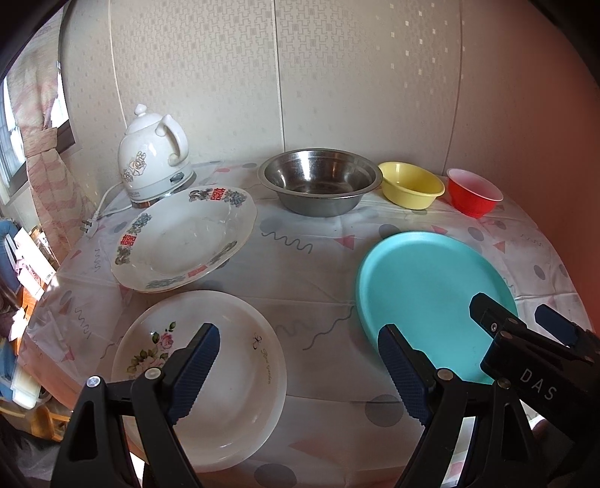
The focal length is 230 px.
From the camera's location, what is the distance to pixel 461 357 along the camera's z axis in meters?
0.16

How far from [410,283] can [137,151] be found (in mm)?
459

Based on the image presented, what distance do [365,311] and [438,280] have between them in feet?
0.34

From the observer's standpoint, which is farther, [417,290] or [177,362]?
[417,290]

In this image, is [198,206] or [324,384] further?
[198,206]

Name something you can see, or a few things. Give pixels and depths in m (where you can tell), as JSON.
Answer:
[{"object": "steel bowl", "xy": [318, 186], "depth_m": 0.374}, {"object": "patterned tablecloth", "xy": [300, 271], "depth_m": 0.244}, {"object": "red bowl", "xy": [472, 191]}, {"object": "yellow bowl", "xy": [411, 184], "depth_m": 0.359}, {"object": "white electric kettle", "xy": [152, 165], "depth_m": 0.321}, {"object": "white rose plate", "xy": [231, 379], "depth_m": 0.163}]

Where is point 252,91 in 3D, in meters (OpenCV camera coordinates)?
(-0.094, -0.346, 0.366)

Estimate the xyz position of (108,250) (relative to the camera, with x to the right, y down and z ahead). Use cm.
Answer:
(-31.4, -2.0, 28.5)

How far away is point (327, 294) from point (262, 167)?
0.699ft

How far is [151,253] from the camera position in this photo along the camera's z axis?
26.8cm

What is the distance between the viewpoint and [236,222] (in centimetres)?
27.8

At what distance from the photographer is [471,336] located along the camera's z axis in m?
0.17

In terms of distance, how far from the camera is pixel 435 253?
0.827 feet

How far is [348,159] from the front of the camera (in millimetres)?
347

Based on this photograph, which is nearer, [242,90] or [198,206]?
[198,206]

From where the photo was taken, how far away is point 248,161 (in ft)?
1.54

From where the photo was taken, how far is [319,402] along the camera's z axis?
150 millimetres

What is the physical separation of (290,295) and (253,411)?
115 millimetres
